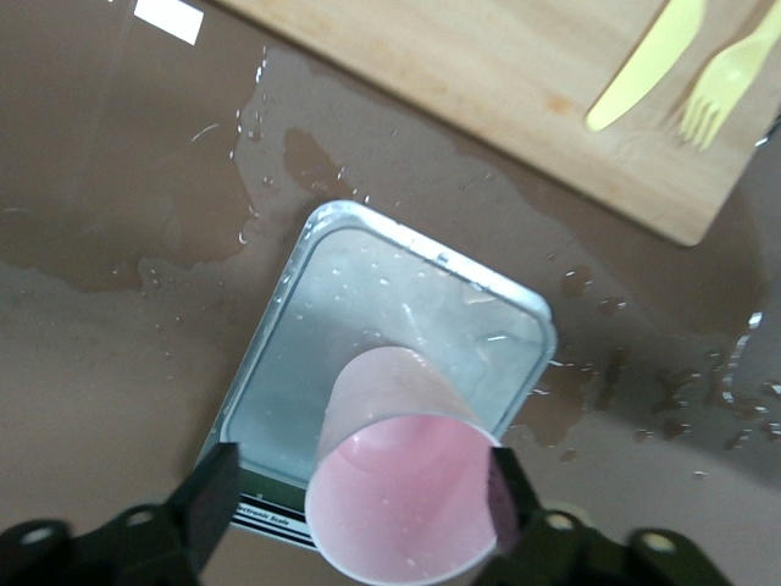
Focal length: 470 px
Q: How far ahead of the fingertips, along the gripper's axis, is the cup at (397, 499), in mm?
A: about 48 millimetres
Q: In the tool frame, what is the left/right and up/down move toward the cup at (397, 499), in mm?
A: right by 12 millimetres, down by 34 millimetres
